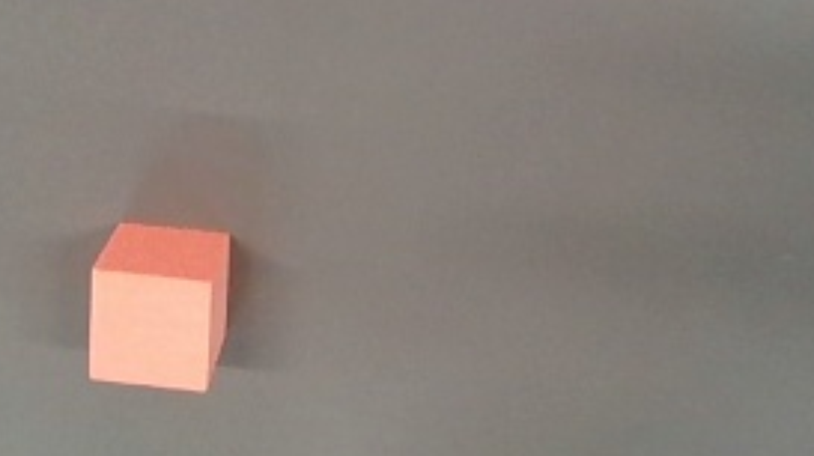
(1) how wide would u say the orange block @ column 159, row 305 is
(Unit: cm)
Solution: 7 cm
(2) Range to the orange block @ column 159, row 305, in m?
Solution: 0.57 m
